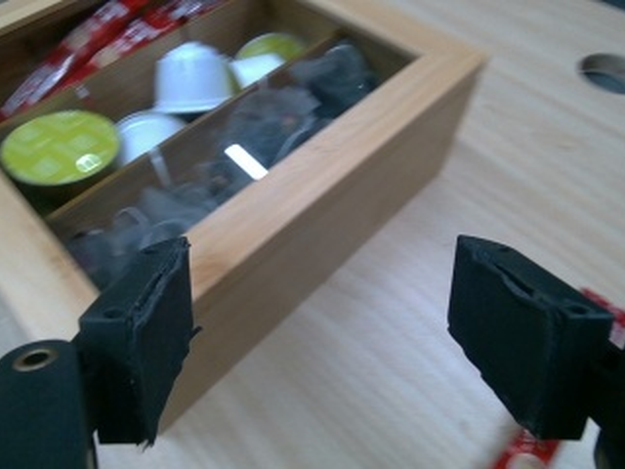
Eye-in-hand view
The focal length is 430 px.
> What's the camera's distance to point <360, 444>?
Depth: 19.6 centimeters.
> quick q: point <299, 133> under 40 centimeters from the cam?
Yep.
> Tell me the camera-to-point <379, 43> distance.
Around 23.2 centimeters.
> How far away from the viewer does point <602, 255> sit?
Somewhere near 25.3 centimeters.
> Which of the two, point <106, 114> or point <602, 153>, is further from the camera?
Point <602, 153> is farther.
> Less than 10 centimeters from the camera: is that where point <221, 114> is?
Nope.
